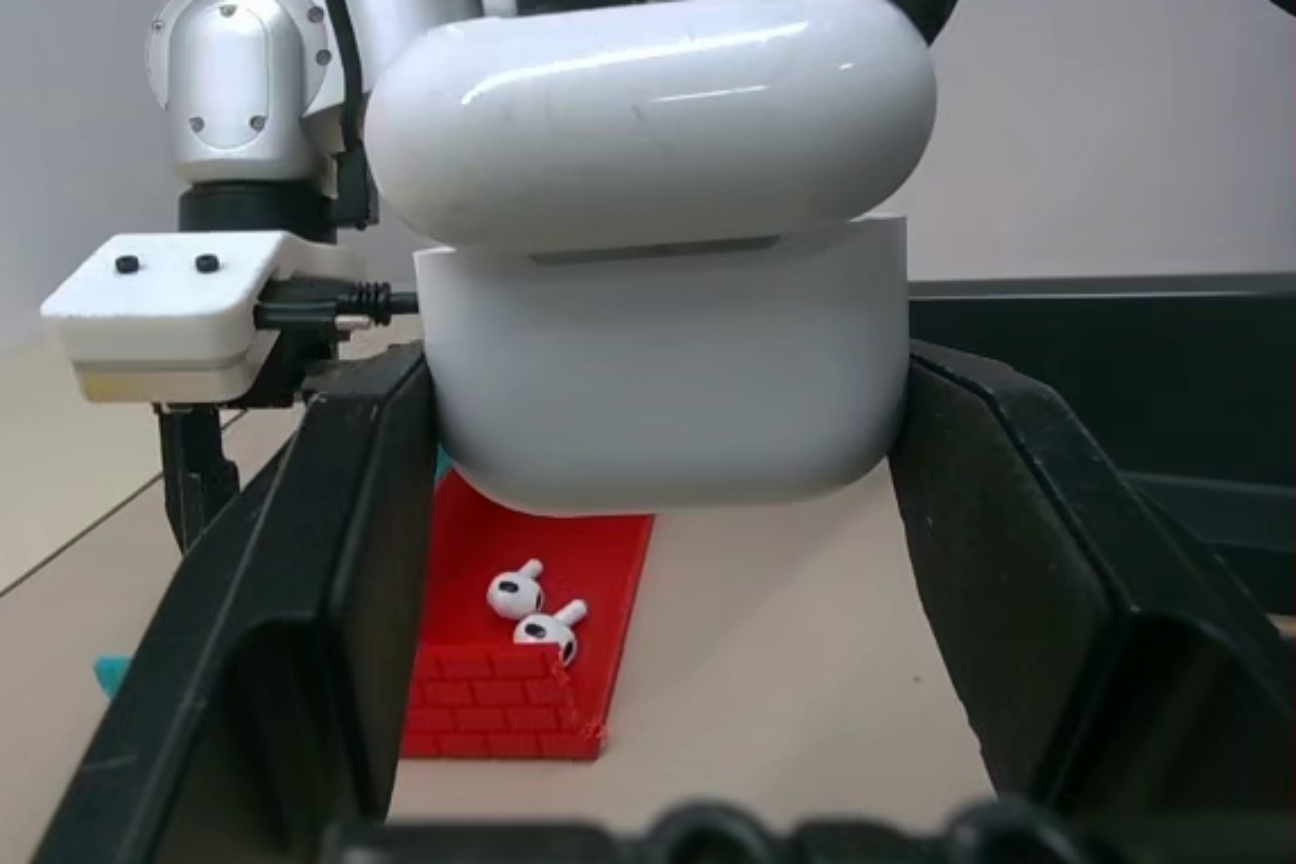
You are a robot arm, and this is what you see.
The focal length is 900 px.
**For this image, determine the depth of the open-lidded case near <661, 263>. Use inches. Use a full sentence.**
The open-lidded case near <661, 263> sits 3.3in from the camera.

